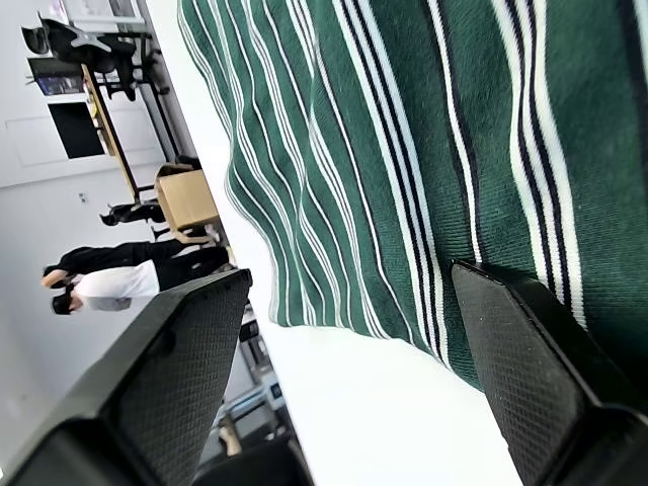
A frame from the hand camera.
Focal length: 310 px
Euclidean distance the surface at (292, 300) to the surface at (298, 263) (centimetres)	4
distance from the surface at (169, 454) to the surface at (339, 170) (centimetres)	11
the surface at (292, 300) depth value (centimetres)	24
the surface at (339, 170) depth from viewpoint (centimetres)	13
